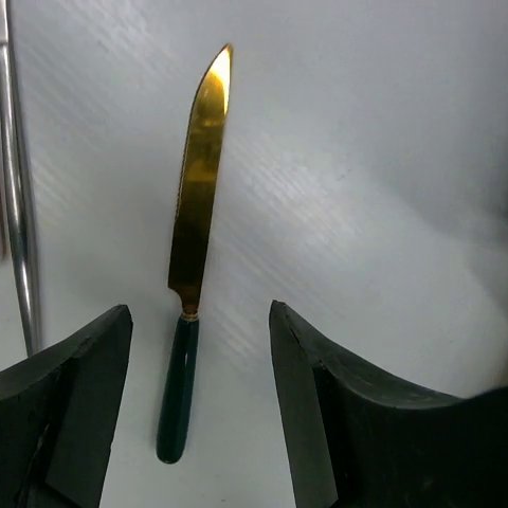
required lateral move for the dark green handle ... left
Euclidean distance to the gold-bladed knife seen at (206, 116) from fingertips ... 8.1 cm
depth at the dark green handle ... 21.0 cm
